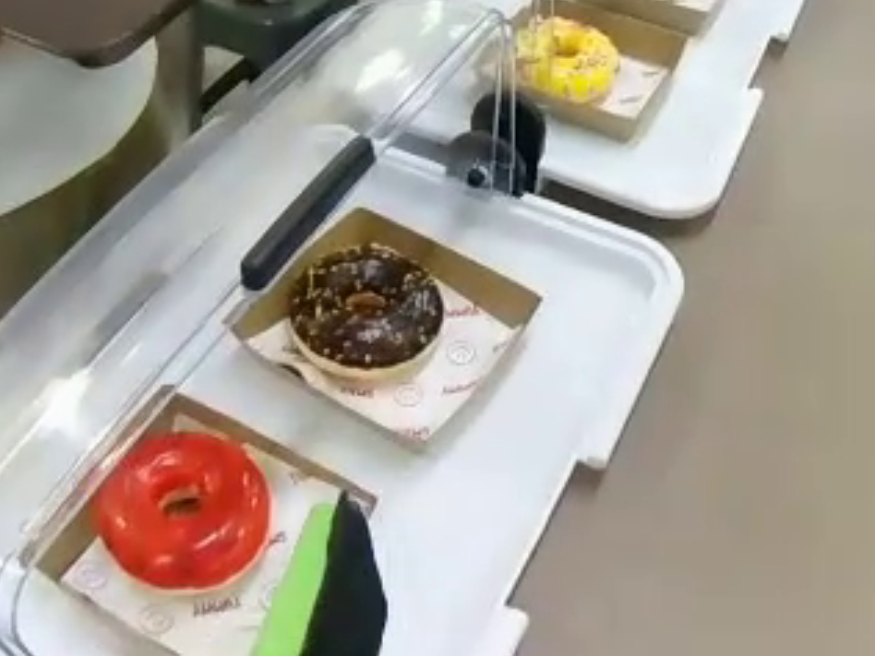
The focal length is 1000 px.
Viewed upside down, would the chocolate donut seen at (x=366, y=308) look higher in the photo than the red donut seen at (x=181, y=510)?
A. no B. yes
A. no
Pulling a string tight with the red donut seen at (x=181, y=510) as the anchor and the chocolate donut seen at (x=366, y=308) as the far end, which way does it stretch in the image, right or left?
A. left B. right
B. right
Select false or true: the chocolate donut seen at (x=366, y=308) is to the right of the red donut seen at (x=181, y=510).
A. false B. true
B. true
